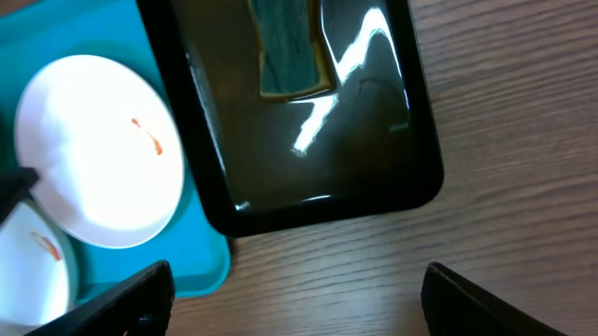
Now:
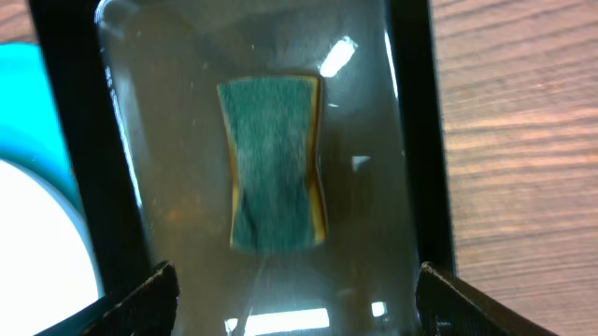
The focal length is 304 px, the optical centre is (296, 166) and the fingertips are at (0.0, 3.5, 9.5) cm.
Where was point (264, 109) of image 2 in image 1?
out of view
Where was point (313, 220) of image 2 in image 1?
[317, 67]
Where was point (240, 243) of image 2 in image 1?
[267, 87]
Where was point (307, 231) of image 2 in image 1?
[312, 72]
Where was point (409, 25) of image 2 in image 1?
out of view
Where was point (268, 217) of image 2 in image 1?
[283, 63]
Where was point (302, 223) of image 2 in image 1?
[307, 67]
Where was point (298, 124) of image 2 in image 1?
out of view
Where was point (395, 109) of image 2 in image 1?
out of view
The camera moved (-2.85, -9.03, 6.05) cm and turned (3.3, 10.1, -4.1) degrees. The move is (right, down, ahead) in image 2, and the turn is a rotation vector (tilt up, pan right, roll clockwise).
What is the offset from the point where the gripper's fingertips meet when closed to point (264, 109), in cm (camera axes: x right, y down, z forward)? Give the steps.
Match in image 1: out of view, so can't triangulate
Depth by eye ≈ 15.5 cm
Right of the camera = (x - centre x) × depth / focal length = (264 - 296) × 15.5 / 304 = -1.6 cm
Down from the camera = (y - centre y) × depth / focal length = (109 - 166) × 15.5 / 304 = -2.9 cm
From the fingertips = (right, down, depth) - fingertips = (-1.6, -2.9, 15.5) - (0.0, 3.5, 9.5) = (-1.6, -6.4, 6.0) cm
Would the fingertips close on that exact spot? no
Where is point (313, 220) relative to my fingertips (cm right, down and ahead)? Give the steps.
Match in image 1: (317, 67)
Lens distortion: small
Without the rotation = (317, 67) rotated by (-3.3, -10.1, 4.1) degrees = (270, 86)
Shift in y = 86 - 220 = -134 px
Pixels from centre = 86 - 166 = -80 px
Depth = (focal length × move down - pixels from centre × move ahead) / shift = (304 × (-9.03) - (-80) × 6.05) / (-134) = (-2745.12 - (-484)) / (-134) = -2261.12 / (-134) = 16.9 cm
Right of the camera = (x - centre x) × depth / focal length = (313 - 296) × 16.9 / 304 = 0.9 cm
Down from the camera = (y - centre y) × depth / focal length = (220 - 166) × 16.9 / 304 = 3.0 cm
From the fingertips = (right, down, depth) - fingertips = (0.9, 3.0, 16.9) - (0.0, 3.5, 9.5) = (0.9, -0.5, 7.4) cm
Would the fingertips close on that exact spot? no
